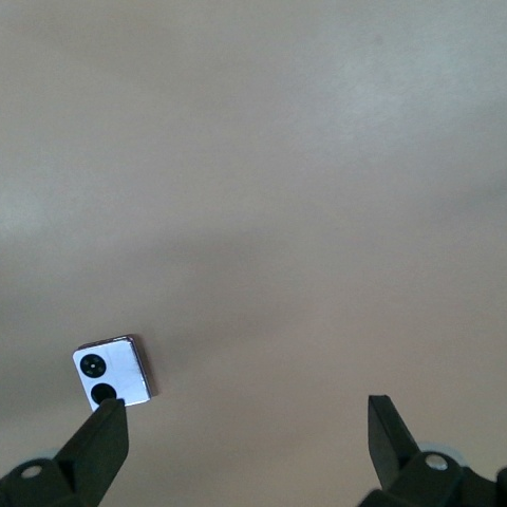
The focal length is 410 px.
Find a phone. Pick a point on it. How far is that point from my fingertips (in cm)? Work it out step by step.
Where the fingertips would meet: pixel (248, 404), depth ≈ 16.4 cm
Phone: pixel (112, 372), depth ≈ 48.9 cm
Forward = object depth - fingertip depth = 48.9 - 16.4 = 32.5 cm
Right of the fingertips ≈ -18.5 cm
Down from the fingertips ≈ 8.1 cm
Distance = sqrt(forward^2 + right^2 + down^2) = sqrt(32.5^2 + (-18.5)^2 + 8.1^2) = 38.3 cm
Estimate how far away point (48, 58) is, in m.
0.436
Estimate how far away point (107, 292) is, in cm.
48.7
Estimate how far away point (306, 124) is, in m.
0.450
